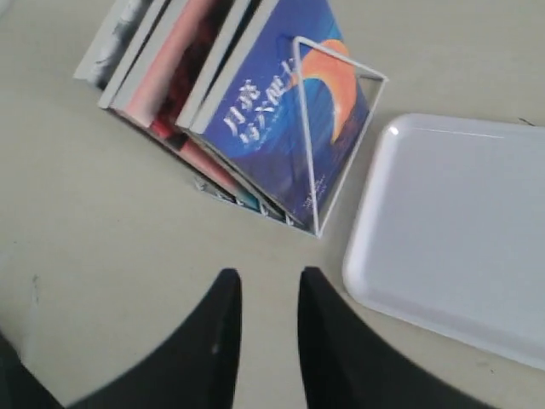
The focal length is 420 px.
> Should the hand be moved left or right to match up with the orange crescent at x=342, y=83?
right
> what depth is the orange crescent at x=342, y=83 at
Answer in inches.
14.9
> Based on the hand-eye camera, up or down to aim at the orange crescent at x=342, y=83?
up
